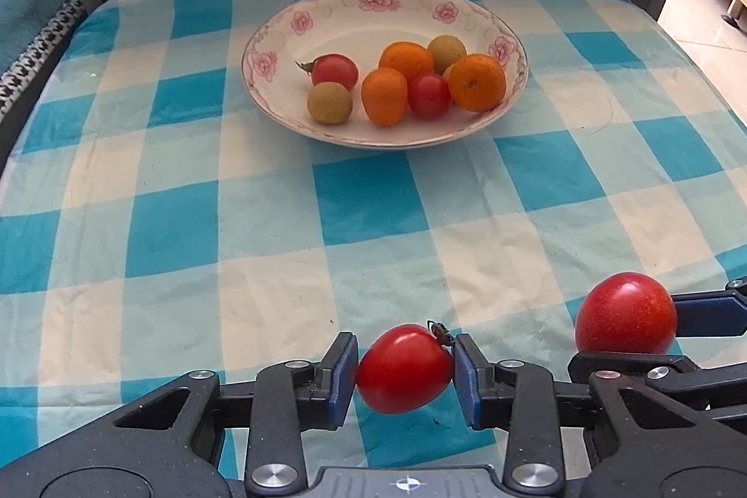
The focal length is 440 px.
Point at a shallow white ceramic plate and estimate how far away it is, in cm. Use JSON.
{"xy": [303, 21], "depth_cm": 28.9}
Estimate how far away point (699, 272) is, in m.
0.217
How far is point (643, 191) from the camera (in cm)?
24.8
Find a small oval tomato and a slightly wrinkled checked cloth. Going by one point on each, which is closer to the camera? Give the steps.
Small oval tomato: pixel (404, 368), depth ≈ 13.8 cm
Slightly wrinkled checked cloth: pixel (185, 175), depth ≈ 23.7 cm
Depths: 13.8 < 23.7
Closer: small oval tomato
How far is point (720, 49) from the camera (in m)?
0.879
